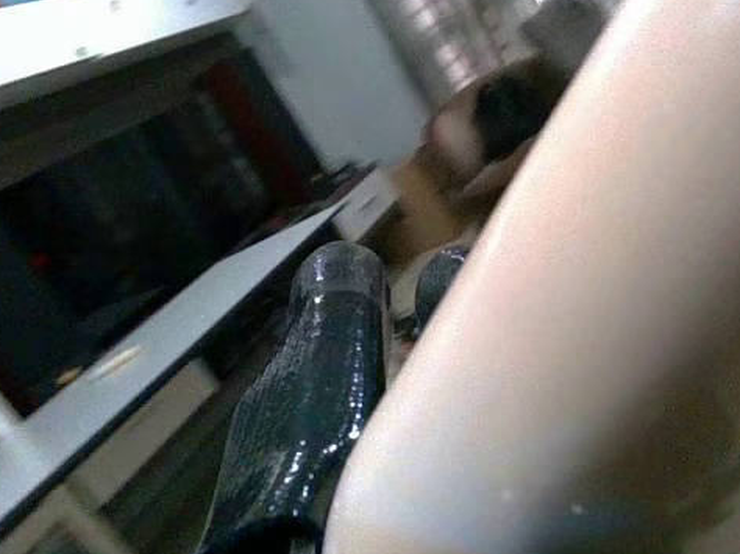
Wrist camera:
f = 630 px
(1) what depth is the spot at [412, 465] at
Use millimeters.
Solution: 69 millimetres
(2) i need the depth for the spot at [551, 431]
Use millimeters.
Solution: 64 millimetres
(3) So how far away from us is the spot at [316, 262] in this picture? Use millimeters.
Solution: 115 millimetres
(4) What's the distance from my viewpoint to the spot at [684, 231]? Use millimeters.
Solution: 55 millimetres
